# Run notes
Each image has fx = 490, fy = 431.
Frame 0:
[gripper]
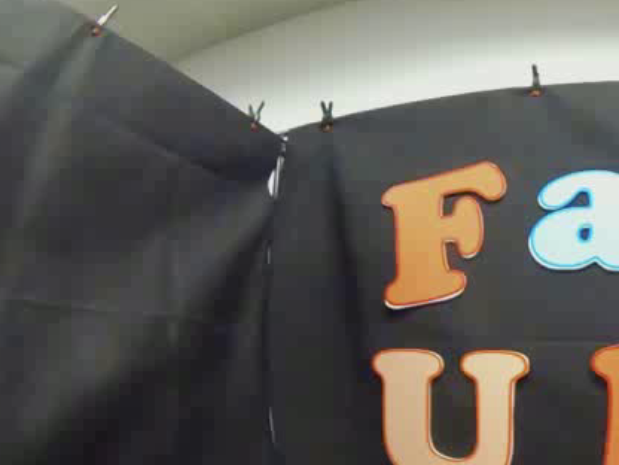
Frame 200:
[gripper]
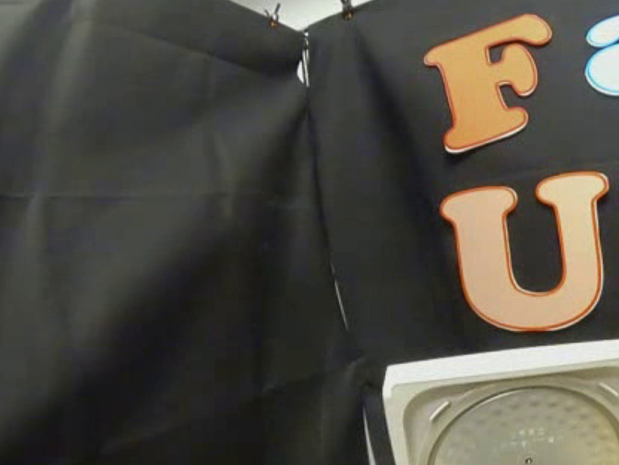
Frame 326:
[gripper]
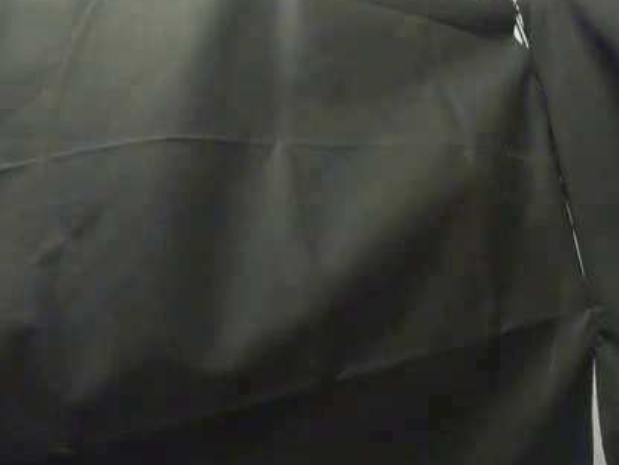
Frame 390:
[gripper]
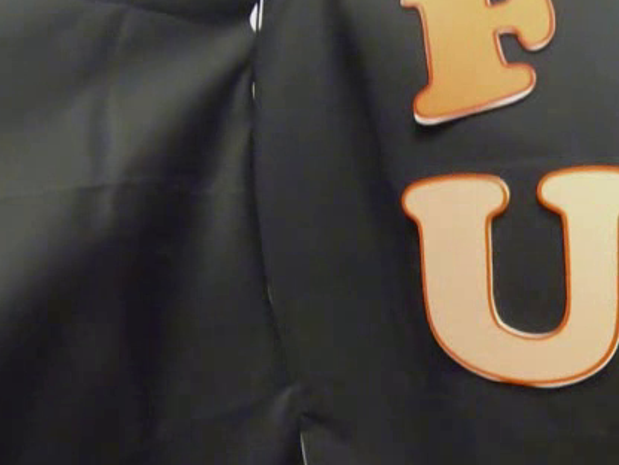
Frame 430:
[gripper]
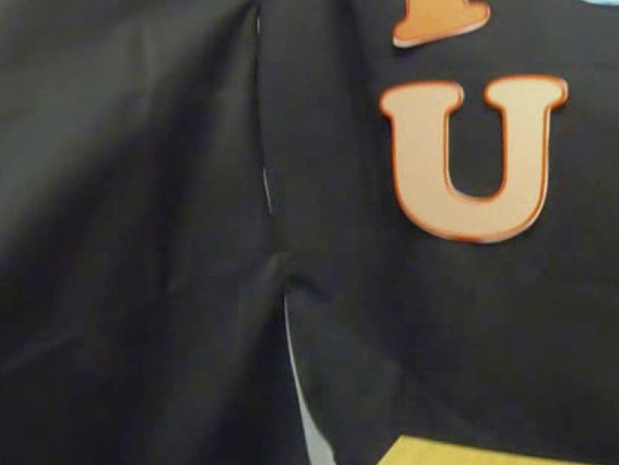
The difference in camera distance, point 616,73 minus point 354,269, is -0.37 meters.
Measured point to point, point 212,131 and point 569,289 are 0.71 meters apart.
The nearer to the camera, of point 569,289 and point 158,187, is point 569,289.
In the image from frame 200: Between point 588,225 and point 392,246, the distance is 0.41 meters.
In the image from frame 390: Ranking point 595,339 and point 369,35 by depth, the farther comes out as point 369,35.
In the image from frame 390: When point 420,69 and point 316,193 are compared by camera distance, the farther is point 316,193.
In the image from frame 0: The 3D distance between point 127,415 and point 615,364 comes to 0.83 meters.
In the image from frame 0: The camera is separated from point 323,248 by 1.11 meters.
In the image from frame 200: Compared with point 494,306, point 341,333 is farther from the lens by 0.21 meters.
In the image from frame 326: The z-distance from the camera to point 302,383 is 0.62 meters.
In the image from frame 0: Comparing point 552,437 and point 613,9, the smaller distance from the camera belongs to point 552,437.
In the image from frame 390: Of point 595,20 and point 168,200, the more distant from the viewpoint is point 168,200.
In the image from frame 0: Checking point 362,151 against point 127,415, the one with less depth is point 127,415.
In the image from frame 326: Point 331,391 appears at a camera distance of 0.63 meters.
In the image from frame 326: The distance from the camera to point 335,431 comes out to 0.62 meters.
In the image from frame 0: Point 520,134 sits 0.92 meters from the camera.
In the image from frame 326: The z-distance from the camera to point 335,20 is 0.81 meters.
